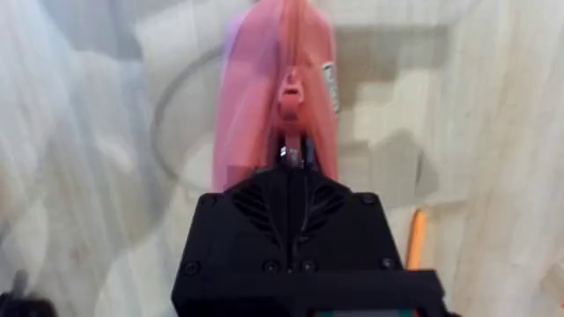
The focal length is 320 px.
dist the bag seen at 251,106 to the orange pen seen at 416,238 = 8 in
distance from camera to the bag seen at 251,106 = 7 in
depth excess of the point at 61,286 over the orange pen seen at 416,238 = 2 in
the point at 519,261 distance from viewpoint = 12 in
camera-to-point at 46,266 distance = 13 in
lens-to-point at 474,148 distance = 11 in
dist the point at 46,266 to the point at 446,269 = 16 in
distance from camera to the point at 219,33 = 10 in
